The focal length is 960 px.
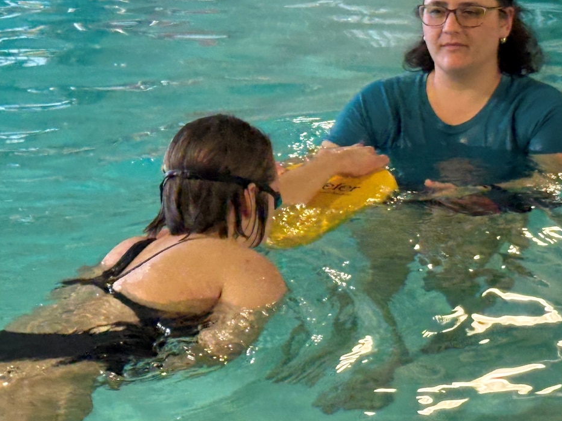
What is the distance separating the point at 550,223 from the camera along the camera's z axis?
3.81 m

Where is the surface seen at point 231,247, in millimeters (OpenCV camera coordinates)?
(-149, 111, 2876)

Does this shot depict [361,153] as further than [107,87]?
No

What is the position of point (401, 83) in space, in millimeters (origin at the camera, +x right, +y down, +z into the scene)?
(511, -536, 4038)

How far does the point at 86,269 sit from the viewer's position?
128 inches

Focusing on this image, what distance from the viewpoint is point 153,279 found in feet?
9.24

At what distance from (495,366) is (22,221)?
2.10m

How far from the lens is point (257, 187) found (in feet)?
9.71

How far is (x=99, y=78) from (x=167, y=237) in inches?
127

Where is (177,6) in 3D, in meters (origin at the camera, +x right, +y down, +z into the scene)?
(-0.86, -1.70, 8.00)

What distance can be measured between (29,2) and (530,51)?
5.53 meters

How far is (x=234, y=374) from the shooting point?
9.35 feet

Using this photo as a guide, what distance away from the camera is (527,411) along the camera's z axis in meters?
2.64

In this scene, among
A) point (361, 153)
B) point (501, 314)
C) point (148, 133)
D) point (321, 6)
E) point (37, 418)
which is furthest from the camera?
point (321, 6)

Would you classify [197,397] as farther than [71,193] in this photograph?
No

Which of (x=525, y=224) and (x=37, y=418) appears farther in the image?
(x=525, y=224)

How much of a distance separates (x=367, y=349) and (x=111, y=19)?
5.25 metres

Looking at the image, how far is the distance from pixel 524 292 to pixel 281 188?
0.98 m

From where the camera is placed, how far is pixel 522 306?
126 inches

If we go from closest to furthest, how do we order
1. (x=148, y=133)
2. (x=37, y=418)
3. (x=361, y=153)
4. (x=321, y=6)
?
(x=37, y=418) < (x=361, y=153) < (x=148, y=133) < (x=321, y=6)

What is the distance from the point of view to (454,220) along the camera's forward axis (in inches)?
142

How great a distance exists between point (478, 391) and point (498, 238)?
942 millimetres

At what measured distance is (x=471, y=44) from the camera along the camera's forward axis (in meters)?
3.71
